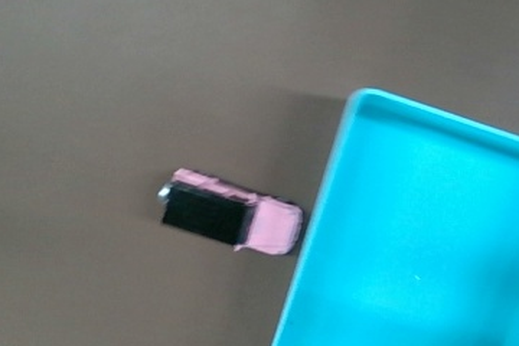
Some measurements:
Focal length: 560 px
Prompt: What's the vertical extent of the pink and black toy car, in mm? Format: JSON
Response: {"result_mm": 47}

